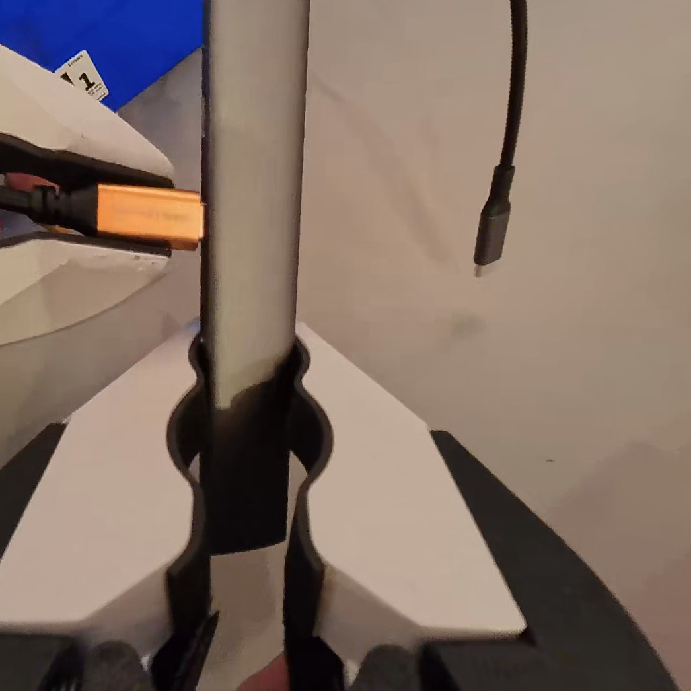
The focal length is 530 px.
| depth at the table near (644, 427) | 8.7 inches. |
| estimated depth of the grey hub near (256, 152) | 4.4 inches. |
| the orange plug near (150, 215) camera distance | 4.0 inches. |
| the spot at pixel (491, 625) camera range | 2.6 inches. |
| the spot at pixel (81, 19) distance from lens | 10.3 inches. |
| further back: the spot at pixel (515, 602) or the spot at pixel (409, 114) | The spot at pixel (409, 114). |
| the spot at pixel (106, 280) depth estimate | 3.9 inches. |
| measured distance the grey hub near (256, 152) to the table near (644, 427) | 7.2 inches. |
